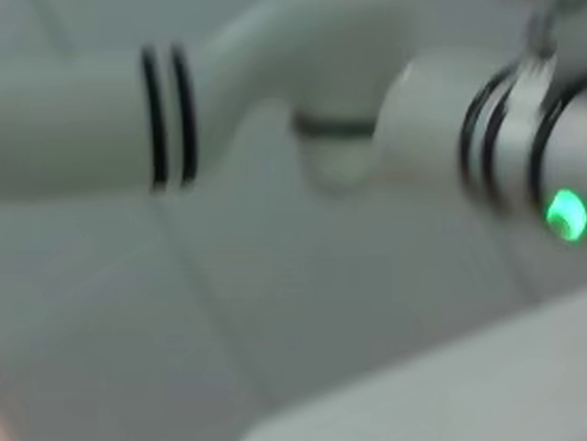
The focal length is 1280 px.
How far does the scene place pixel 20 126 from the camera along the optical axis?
1.638 feet

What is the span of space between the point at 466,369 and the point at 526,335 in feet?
0.139

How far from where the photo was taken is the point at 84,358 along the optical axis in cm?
127.5

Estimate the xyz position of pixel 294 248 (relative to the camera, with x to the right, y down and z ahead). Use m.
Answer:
(0.001, 0.026, 1.224)

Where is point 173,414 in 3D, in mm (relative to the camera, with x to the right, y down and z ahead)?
(-122, 197, 1307)

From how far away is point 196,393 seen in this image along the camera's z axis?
4.253ft

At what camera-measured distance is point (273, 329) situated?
1.267 meters

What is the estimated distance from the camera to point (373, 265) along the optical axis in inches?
48.77

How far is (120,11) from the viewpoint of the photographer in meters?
1.133

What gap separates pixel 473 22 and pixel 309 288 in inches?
11.60

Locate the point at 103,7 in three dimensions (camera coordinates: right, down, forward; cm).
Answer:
(-16.8, -18.9, 113.0)

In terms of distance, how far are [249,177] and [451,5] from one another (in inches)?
9.26

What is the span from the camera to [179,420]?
4.301ft

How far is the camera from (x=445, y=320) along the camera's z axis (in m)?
1.269

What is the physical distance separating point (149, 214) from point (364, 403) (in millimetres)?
468

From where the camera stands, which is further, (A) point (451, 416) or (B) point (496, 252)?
(B) point (496, 252)

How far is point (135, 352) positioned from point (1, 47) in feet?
1.091

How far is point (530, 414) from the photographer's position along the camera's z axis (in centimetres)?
69.6

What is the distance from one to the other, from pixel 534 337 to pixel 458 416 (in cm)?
8.2
